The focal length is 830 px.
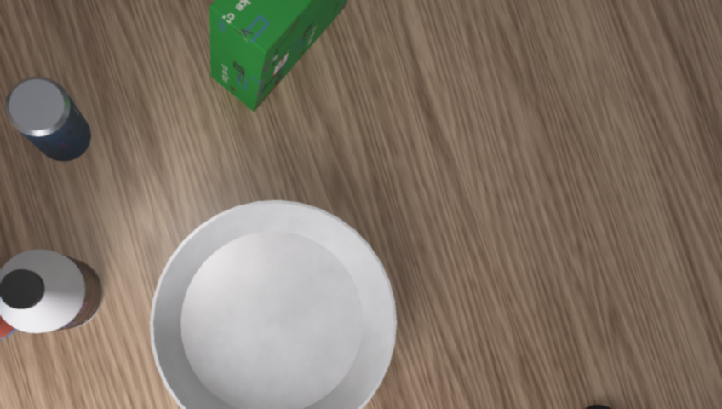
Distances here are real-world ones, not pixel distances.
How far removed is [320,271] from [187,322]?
144mm

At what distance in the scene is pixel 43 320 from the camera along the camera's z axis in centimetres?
66.8

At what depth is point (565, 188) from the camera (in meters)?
0.93

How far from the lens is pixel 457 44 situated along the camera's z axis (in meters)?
0.93

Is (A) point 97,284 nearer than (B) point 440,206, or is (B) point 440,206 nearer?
(A) point 97,284

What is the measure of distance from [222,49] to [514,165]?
0.35 metres

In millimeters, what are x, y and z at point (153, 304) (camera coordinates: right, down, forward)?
(-198, 95, 796)

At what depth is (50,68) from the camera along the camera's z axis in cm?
85.0

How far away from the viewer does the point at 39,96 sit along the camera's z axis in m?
0.71

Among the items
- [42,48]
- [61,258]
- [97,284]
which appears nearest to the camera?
[61,258]

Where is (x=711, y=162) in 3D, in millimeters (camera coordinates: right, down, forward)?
(406, -49, 965)

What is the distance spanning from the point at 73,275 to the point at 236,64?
0.24 meters

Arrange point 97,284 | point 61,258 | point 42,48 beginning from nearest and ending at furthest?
point 61,258 < point 97,284 < point 42,48

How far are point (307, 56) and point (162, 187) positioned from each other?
0.21 meters

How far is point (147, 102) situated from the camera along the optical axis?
863 millimetres

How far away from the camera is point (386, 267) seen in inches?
34.82

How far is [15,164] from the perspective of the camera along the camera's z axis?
83.3 cm

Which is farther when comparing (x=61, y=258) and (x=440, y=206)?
(x=440, y=206)

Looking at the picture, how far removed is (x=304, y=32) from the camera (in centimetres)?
78.3

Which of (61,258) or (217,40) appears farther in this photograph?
(217,40)

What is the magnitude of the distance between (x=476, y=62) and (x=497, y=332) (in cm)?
29.8

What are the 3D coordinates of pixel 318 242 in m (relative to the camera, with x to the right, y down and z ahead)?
(-0.044, 0.040, 0.870)

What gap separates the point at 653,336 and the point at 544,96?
0.961 feet
